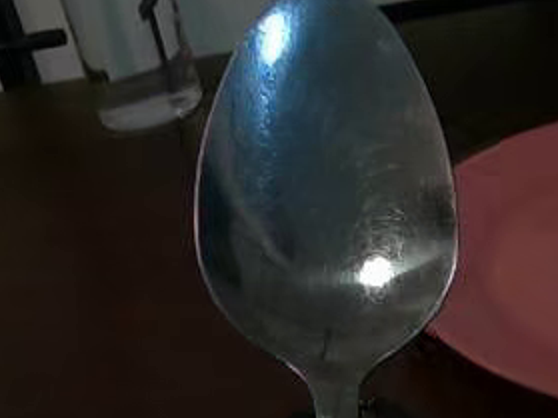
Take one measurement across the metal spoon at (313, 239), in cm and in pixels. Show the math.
True size ≈ 3.9 cm
Endpoints: (195, 239), (457, 239)
Size in the image = 457 − 195 = 262 px
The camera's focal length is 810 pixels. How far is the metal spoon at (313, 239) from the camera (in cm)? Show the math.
Depth = focal length × true size / size in the image = 810 × 3.9 / 262 = 12.1 cm
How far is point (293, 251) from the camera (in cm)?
11.8
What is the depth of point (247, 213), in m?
0.12
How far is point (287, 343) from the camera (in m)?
0.12
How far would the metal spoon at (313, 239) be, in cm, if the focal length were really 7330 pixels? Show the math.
Depth = focal length × true size / size in the image = 7330 × 3.9 / 262 = 109.1 cm
